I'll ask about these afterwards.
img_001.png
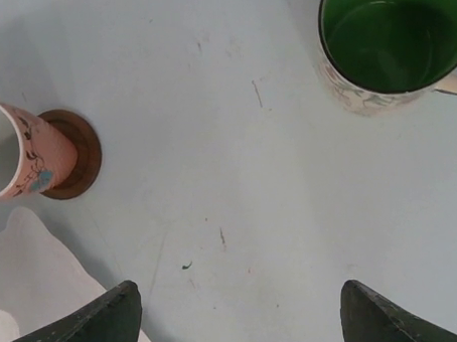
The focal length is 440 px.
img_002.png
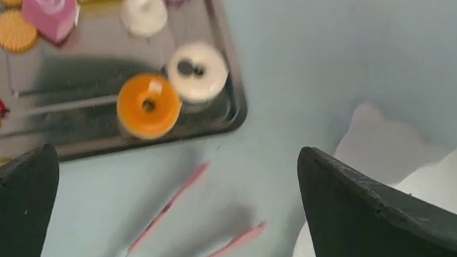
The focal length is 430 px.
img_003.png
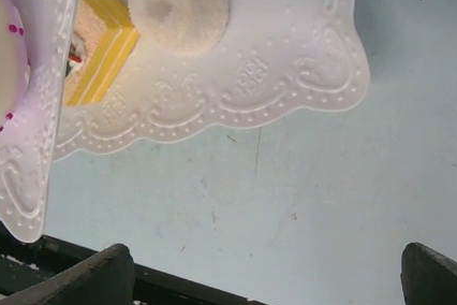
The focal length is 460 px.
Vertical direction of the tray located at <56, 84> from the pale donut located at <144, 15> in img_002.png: down
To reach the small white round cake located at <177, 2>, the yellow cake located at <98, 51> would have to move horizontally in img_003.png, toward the right.
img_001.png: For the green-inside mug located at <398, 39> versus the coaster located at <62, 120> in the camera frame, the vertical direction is up.
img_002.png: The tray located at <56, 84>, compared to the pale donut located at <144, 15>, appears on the left side in the image.
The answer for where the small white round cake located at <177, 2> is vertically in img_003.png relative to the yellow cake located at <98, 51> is up.
